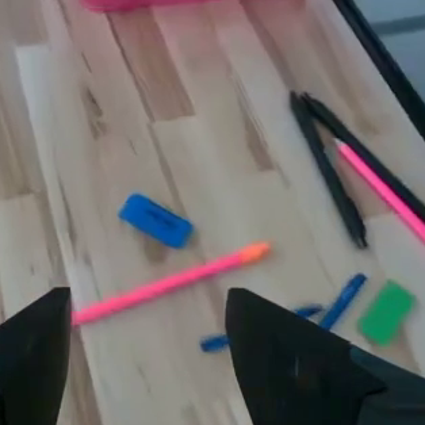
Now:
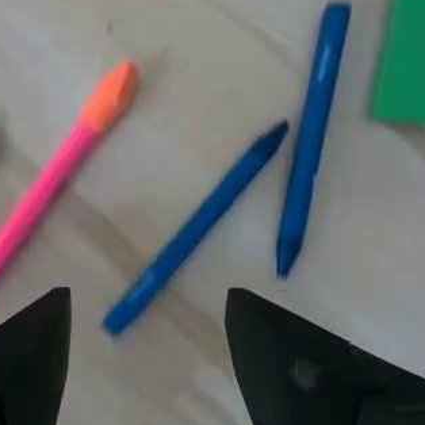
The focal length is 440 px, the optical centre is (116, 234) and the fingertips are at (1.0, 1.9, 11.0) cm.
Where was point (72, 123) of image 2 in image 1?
[230, 253]
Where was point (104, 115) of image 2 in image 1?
[249, 258]
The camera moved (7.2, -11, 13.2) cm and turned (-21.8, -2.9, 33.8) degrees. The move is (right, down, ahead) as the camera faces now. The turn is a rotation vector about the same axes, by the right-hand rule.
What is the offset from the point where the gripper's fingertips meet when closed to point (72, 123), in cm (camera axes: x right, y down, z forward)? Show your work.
Match in image 1: (230, 253)
Lens distortion: small
Without the rotation = (230, 253) rotated by (21.8, 2.9, -33.8) degrees = (203, 6)
Disparity in x = 203 − 72 = 131 px
Pixels from centre = 203 − 116 = 87 px
Depth = (focal length × move right − pixels from centre × move ahead) / disparity = (440 × 7.2 − 87 × 13.2) / 131 = (3168 − 1148.4) / 131 = 2019.6 / 131 = 15.4 cm
Right of the camera = (x − centre x) × depth / focal length = (72 − 116) × 15.4 / 440 = -1.5 cm
Down from the camera = (y − centre y) × depth / focal length = (123 − 234) × 15.4 / 440 = -3.9 cm
From the fingertips = (right, down, depth) − fingertips = (-1.5, -3.9, 15.4) − (1.0, 1.9, 11.0) = (-2.5, -5.8, 4.4) cm
Would closing now pinch that exact spot? no
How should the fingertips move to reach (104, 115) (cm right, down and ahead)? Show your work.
Match in image 1: (249, 258)
Lens distortion: small
Without the rotation = (249, 258) rotated by (21.8, 2.9, -33.8) degrees = (224, -2)
Disparity in x = 224 − 104 = 120 px
Pixels from centre = 224 − 116 = 108 px
Depth = (focal length × move right − pixels from centre × move ahead) / disparity = (440 × 7.2 − 108 × 13.2) / 120 = (3168 − 1425.6) / 120 = 1742.4 / 120 = 14.5 cm
Right of the camera = (x − centre x) × depth / focal length = (104 − 116) × 14.5 / 440 = -0.4 cm
Down from the camera = (y − centre y) × depth / focal length = (115 − 234) × 14.5 / 440 = -3.9 cm
From the fingertips = (right, down, depth) − fingertips = (-0.4, -3.9, 14.5) − (1.0, 1.9, 11.0) = (-1.4, -5.8, 3.5) cm
Would closing now pinch that exact spot? no
